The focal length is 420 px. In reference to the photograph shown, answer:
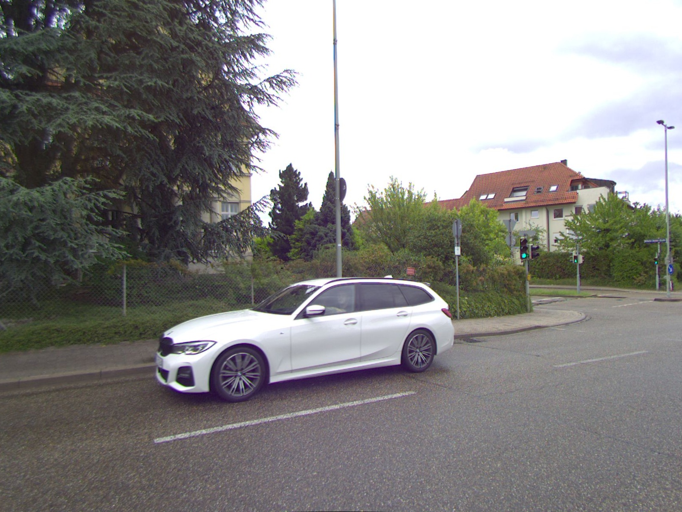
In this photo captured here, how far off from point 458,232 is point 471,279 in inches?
93.1

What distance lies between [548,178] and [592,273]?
53.1 ft

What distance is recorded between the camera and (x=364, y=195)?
64.0 feet

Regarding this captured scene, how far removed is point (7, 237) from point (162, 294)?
14.0 feet

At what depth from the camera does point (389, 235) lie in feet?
66.8

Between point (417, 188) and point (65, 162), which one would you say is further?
point (417, 188)

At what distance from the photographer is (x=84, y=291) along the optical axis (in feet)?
41.1

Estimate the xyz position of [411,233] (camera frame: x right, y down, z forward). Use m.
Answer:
(2.78, -0.86, 16.55)

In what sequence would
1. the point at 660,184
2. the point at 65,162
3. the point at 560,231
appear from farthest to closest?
the point at 560,231
the point at 660,184
the point at 65,162

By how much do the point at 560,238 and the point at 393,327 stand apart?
40.2m

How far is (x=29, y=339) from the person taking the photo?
25.6 ft

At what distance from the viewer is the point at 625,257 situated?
37.2 metres

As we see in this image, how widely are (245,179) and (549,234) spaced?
39.3m

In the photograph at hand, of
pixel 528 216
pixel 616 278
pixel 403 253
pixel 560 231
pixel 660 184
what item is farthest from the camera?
pixel 528 216

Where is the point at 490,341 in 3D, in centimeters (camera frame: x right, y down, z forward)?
(328, 178, 914)

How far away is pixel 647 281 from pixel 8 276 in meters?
43.2

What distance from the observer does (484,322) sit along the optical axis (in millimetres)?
11952

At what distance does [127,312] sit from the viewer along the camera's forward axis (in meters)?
9.20

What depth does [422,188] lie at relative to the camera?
20.1m

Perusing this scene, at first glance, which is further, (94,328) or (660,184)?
(660,184)

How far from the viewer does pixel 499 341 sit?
8.98m

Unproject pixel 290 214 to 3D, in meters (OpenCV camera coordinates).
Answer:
(-2.99, -2.32, 24.69)

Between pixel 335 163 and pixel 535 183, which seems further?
pixel 535 183
